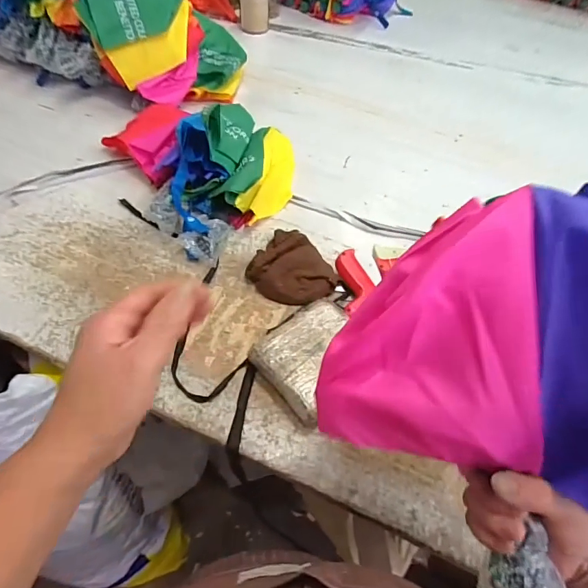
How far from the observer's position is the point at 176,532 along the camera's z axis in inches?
42.27

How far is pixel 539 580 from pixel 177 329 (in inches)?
12.41

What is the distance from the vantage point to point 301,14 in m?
1.31

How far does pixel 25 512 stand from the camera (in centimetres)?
21.5

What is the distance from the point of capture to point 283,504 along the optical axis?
3.652 feet

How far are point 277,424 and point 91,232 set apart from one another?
45.7cm

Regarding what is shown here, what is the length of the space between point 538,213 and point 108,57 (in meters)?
0.92

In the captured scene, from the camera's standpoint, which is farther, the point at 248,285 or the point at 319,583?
the point at 248,285

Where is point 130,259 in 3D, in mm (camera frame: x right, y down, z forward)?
(-265, -55, 659)

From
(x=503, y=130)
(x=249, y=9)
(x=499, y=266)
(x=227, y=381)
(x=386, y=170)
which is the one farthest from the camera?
(x=249, y=9)

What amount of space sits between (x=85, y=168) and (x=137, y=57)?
0.28 meters

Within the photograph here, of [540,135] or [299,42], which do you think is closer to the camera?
[540,135]

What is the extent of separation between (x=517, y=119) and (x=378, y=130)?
36.5 cm

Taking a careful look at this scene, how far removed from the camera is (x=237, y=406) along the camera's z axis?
522 millimetres

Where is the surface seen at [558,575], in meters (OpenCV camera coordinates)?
(0.194, 0.207, 0.298)

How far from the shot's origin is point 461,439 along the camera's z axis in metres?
0.28

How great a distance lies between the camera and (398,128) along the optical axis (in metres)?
0.91

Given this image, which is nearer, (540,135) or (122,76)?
(122,76)

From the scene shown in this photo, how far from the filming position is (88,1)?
842 millimetres

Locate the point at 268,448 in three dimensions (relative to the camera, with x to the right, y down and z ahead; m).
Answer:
(-0.031, 0.188, 0.495)

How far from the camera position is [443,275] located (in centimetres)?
26.7

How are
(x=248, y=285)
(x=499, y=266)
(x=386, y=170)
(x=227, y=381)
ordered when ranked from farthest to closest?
(x=386, y=170) → (x=248, y=285) → (x=227, y=381) → (x=499, y=266)

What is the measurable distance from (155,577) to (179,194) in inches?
38.59
